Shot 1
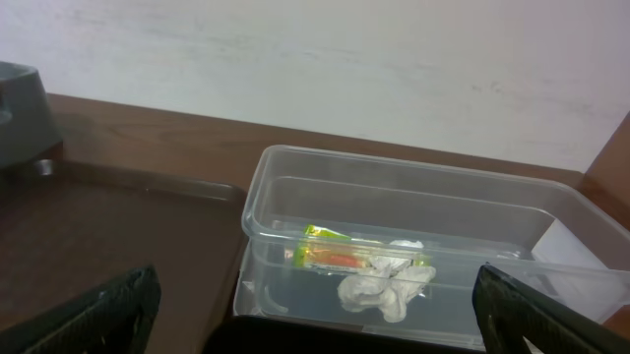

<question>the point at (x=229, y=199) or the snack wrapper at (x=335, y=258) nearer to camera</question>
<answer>The snack wrapper at (x=335, y=258).</answer>
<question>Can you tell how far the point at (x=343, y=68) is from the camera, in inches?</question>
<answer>21.8 inches.</answer>
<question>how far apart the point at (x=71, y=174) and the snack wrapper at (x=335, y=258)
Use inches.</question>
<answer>13.8 inches.</answer>
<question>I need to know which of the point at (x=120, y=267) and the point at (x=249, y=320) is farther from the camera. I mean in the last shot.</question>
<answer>The point at (x=120, y=267).</answer>
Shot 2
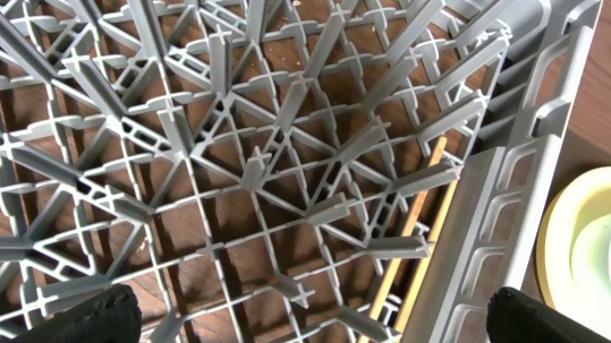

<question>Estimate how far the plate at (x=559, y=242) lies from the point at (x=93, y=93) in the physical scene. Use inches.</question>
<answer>14.7 inches.</answer>
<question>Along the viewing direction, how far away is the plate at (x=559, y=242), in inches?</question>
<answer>12.3 inches.</answer>
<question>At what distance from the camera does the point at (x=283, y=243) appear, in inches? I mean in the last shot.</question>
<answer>10.8 inches.</answer>
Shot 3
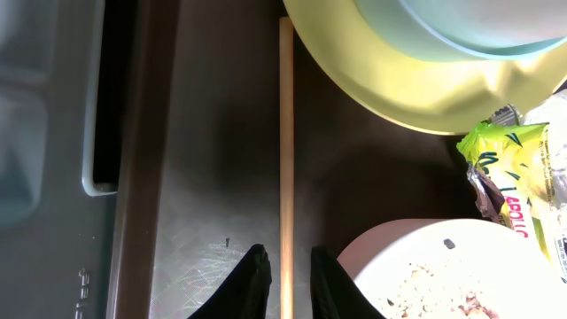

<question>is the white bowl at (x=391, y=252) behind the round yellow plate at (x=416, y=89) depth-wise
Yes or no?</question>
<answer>No.</answer>
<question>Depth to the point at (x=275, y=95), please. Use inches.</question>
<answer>6.0 inches.</answer>
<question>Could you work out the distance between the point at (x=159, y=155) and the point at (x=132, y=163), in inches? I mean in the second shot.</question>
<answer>0.7 inches.</answer>
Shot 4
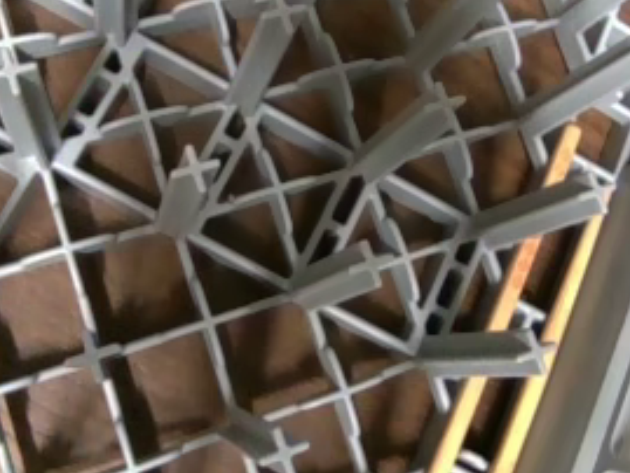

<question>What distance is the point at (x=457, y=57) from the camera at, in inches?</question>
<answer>12.4 inches.</answer>
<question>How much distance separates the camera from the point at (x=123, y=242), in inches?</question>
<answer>10.7 inches.</answer>
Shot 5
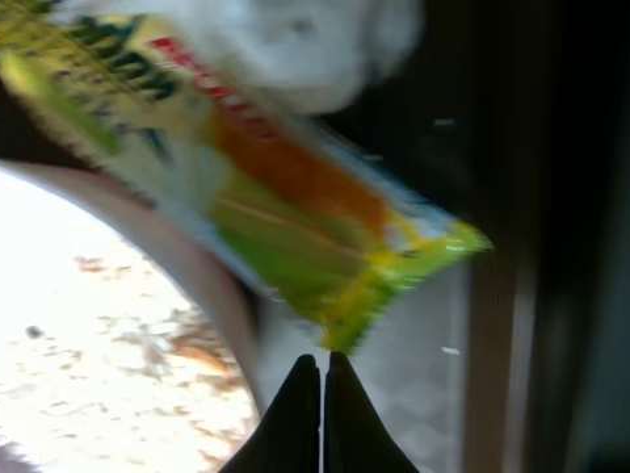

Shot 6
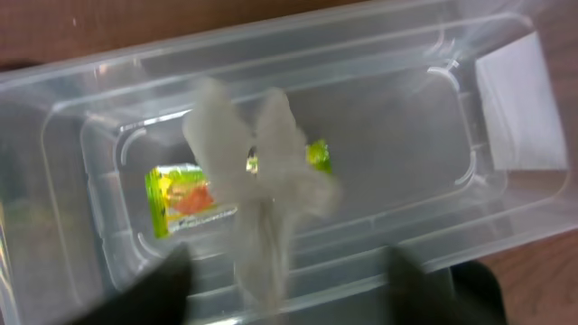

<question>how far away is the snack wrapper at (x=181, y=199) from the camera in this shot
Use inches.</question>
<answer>7.8 inches.</answer>
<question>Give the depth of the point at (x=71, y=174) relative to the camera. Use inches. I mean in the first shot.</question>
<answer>15.3 inches.</answer>
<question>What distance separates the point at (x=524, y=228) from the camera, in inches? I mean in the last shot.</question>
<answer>10.0 inches.</answer>
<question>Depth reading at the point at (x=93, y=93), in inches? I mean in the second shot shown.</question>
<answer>8.5 inches.</answer>
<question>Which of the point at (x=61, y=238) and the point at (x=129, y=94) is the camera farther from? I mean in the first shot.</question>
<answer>The point at (x=129, y=94).</answer>
